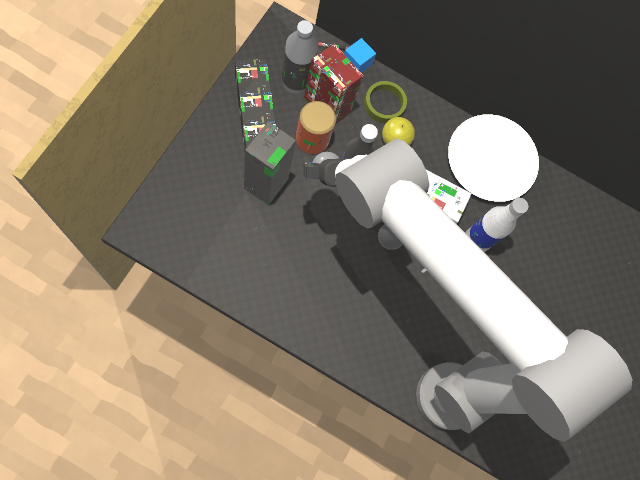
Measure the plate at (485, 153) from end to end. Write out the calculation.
Real size ≈ 20.5 cm
Opposite edges: (452, 137), (535, 178)
Size in the image = √((535 - 452)² + (178 - 137)²) = 93 px
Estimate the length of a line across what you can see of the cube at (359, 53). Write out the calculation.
Real size ≈ 5.9 cm
Opposite edges: (352, 45), (370, 65)
Size in the image = √((370 - 352)² + (65 - 45)²) = 27 px
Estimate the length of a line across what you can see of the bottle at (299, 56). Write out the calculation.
Real size ≈ 5.6 cm
Opposite edges: (285, 54), (311, 58)
Size in the image = √((311 - 285)² + (58 - 54)²) = 26 px
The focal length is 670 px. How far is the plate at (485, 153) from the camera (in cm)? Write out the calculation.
Distance = focal length · real size / size in the image = 670 · 20.5 / 93 = 147.7 cm
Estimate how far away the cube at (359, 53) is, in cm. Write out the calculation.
Distance = focal length · real size / size in the image = 670 · 5.9 / 27 = 146.4 cm
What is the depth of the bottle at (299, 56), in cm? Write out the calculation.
Distance = focal length · real size / size in the image = 670 · 5.6 / 26 = 144.3 cm
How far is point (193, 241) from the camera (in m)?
1.365
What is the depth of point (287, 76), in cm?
143.1
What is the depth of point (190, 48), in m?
1.545
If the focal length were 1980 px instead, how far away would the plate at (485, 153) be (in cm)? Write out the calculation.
Distance = focal length · real size / size in the image = 1980 · 20.5 / 93 = 436.5 cm
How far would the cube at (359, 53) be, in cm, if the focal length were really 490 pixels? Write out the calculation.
Distance = focal length · real size / size in the image = 490 · 5.9 / 27 = 107.1 cm
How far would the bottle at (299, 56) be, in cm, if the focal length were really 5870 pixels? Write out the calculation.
Distance = focal length · real size / size in the image = 5870 · 5.6 / 26 = 1264.3 cm
